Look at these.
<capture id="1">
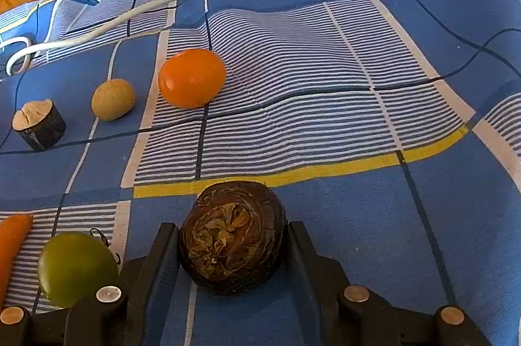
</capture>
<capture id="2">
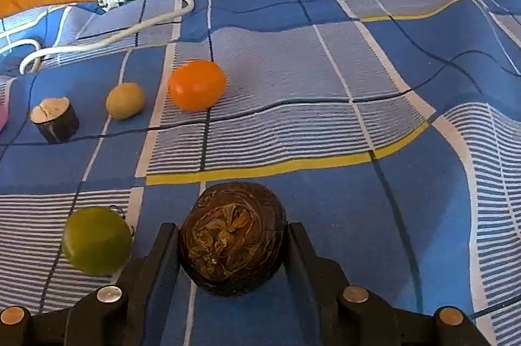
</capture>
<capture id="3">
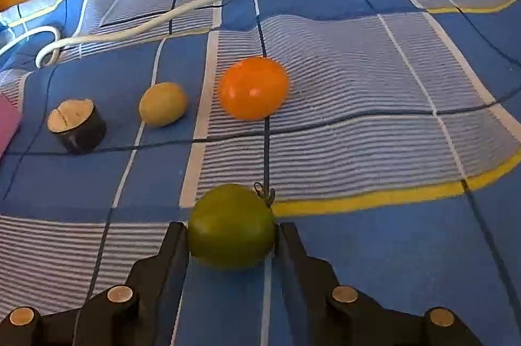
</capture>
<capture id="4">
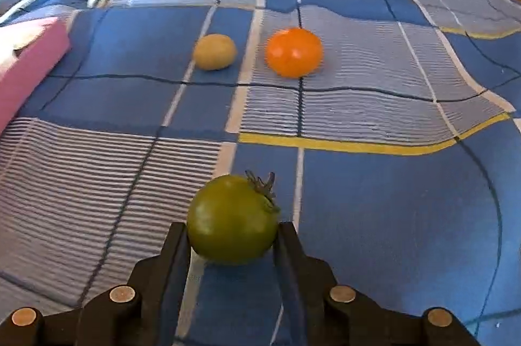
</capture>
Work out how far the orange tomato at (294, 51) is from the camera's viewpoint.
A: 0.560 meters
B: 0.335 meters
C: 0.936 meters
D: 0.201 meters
D
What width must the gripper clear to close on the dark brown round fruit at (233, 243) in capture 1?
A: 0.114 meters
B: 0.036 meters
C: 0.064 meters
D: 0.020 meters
B
